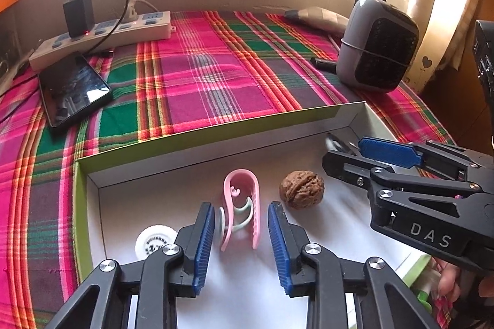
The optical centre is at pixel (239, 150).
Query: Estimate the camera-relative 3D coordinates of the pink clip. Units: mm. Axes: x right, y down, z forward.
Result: (0, 17, 133)
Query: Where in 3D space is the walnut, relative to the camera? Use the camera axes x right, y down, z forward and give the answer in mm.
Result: (37, 22, 127)
